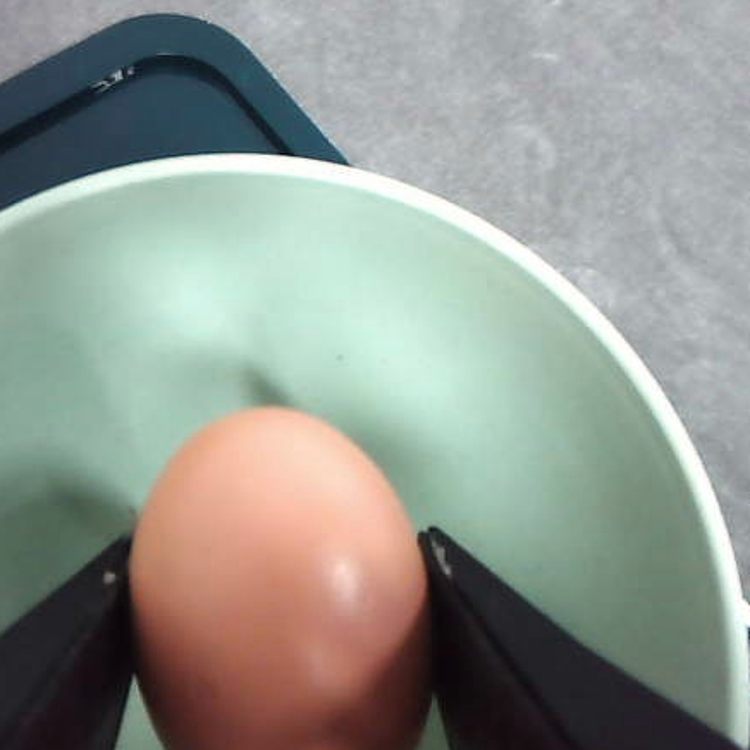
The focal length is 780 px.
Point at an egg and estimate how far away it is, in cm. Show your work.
Position in the image: (279, 582)
Edges: (131, 594), (425, 594)
Apparent size = 425 − 131 = 294 px
Actual size ≈ 3.9 cm
Depth = focal length × actual size / apparent size = 780 × 3.9 / 294 = 10.3 cm
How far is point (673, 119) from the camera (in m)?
0.219
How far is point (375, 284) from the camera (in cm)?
13.7
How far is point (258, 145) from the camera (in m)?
0.197
